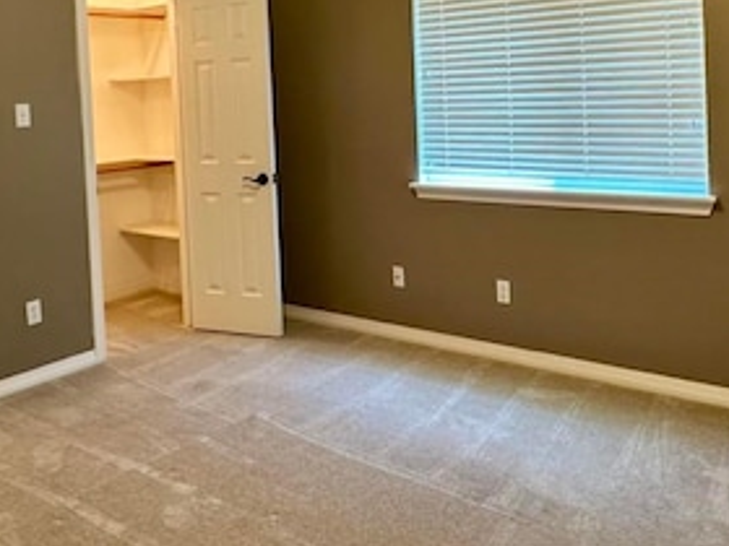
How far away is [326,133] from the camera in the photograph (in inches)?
186

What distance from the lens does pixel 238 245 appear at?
4791mm

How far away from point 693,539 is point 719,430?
831 mm

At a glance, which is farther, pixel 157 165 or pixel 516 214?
pixel 157 165

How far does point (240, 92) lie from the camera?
15.0ft

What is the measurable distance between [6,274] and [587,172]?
2865mm

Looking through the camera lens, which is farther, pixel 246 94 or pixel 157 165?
pixel 157 165

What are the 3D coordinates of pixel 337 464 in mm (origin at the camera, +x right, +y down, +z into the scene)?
(-74, 703, 3146)

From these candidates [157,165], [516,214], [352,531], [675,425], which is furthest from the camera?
[157,165]

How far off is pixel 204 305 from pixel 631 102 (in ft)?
9.50

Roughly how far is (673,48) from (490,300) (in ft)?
5.37

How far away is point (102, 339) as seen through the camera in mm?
4586

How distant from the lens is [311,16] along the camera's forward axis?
15.2 feet

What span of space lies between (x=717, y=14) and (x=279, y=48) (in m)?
2.77

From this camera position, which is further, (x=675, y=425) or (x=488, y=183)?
(x=488, y=183)

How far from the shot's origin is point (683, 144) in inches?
127

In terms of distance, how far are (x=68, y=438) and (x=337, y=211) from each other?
1868 millimetres

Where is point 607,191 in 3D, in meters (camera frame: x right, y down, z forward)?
(1.16, -0.39, 3.52)

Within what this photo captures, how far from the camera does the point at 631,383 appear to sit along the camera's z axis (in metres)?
3.60

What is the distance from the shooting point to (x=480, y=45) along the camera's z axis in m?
3.87

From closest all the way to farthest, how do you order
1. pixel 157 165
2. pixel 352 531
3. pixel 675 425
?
pixel 352 531 → pixel 675 425 → pixel 157 165

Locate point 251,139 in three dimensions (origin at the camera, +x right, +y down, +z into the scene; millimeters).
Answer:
(-627, -794, 4601)

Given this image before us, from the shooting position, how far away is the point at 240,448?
3.35 metres
